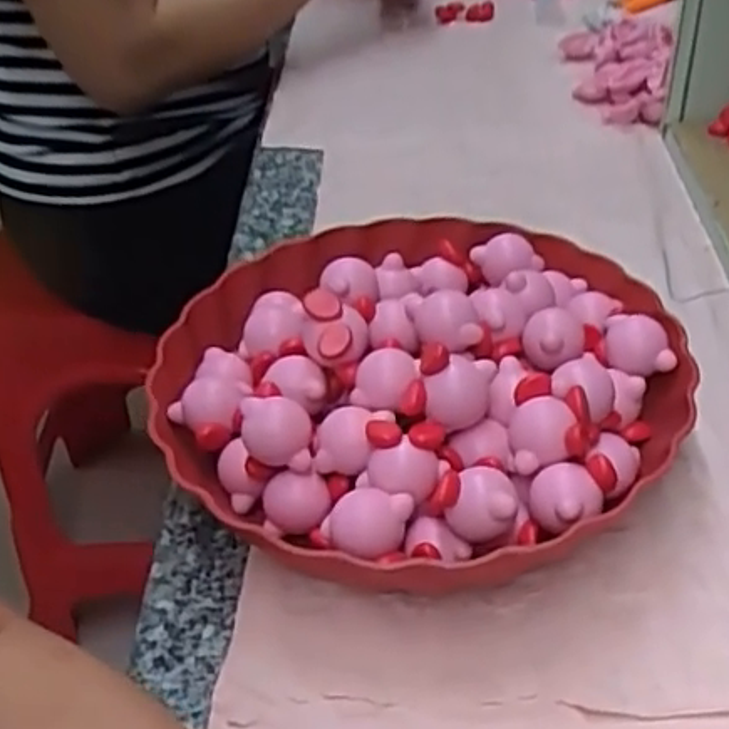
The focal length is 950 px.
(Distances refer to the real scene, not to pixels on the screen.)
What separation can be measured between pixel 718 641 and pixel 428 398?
0.152 m

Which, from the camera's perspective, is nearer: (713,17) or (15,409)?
(713,17)

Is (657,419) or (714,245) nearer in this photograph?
(657,419)

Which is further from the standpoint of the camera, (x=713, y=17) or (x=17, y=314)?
(x=17, y=314)

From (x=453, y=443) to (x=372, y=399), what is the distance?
0.129ft

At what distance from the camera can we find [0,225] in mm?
949

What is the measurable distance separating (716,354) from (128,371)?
70.7cm

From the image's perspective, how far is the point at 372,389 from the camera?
409 millimetres

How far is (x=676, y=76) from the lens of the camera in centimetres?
72.9

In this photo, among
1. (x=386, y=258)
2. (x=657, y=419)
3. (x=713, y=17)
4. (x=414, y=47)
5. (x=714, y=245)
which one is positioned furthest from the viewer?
(x=414, y=47)

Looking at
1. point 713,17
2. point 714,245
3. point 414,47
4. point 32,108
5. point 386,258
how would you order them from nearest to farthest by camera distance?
point 386,258 < point 714,245 < point 713,17 < point 32,108 < point 414,47

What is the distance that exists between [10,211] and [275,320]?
55.8cm

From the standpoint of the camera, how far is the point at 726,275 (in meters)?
0.566

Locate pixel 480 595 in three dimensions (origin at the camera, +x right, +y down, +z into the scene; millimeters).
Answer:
(48, 97, 390)

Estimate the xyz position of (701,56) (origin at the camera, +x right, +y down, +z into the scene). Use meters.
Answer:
(0.258, -0.236, 0.720)

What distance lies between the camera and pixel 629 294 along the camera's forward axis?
0.480m

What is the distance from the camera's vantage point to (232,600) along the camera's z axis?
1.307ft

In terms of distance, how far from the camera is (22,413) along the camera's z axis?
1121mm

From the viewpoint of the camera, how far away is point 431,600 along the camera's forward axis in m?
0.391

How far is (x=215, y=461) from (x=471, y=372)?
123mm

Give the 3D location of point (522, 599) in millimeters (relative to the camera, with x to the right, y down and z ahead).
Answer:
(65, 98, 387)

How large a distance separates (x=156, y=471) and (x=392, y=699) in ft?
4.290

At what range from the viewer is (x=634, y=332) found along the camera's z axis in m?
0.444
